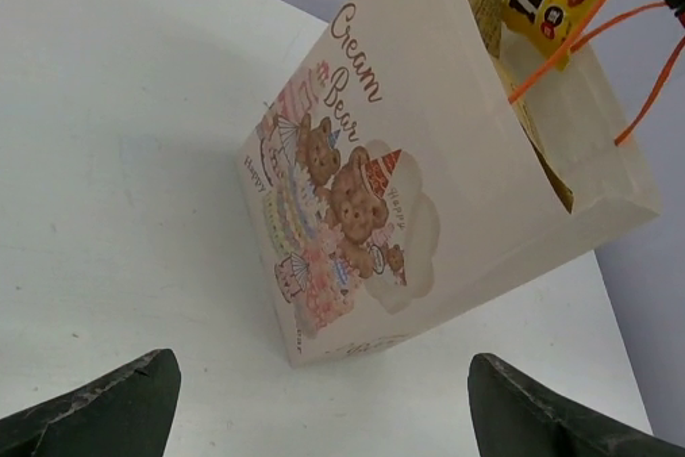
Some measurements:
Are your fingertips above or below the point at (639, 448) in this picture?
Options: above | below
above
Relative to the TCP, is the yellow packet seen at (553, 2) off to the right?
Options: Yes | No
Yes
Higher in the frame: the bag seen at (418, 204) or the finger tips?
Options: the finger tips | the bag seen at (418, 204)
the bag seen at (418, 204)
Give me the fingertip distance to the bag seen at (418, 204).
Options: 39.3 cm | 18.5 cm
18.5 cm
